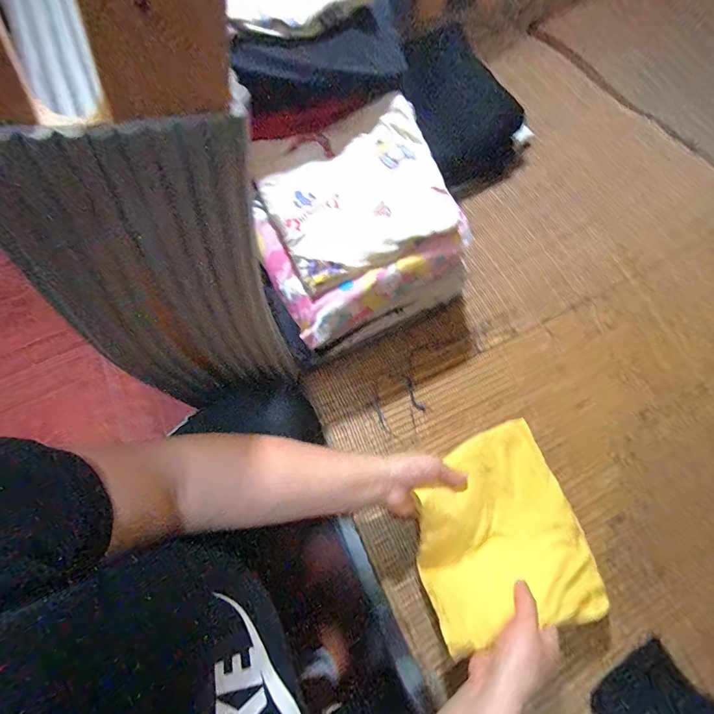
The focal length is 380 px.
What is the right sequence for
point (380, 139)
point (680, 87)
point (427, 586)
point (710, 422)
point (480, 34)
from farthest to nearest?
point (680, 87) → point (480, 34) → point (710, 422) → point (380, 139) → point (427, 586)

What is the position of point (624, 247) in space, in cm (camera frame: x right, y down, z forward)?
(42.5, -17.4, 60.7)

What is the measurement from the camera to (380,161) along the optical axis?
1.500 feet

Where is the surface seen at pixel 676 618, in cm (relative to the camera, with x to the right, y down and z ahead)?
(37.7, 30.9, 45.1)

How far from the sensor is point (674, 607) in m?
0.457

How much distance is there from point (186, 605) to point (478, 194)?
68.4cm

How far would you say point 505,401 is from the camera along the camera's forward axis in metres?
0.550

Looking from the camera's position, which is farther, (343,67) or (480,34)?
(480,34)

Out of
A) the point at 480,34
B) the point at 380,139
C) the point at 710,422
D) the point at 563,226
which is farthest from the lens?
the point at 480,34

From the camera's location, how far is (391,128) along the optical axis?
0.462 metres

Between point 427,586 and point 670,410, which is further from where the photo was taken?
point 670,410

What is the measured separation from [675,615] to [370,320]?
1.657ft

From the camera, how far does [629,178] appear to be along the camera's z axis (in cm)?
64.1

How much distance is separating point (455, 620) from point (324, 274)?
0.389 meters

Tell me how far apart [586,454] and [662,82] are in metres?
0.912

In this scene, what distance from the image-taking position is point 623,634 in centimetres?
44.8

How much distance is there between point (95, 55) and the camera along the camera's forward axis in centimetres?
31.1

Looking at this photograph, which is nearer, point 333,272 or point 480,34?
point 333,272

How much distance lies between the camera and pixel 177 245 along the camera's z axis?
25.1 centimetres

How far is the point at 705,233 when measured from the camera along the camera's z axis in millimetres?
582

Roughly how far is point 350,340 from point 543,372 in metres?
0.290

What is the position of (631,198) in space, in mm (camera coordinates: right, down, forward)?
(452, -262, 630)

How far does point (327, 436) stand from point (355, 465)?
0.400 ft
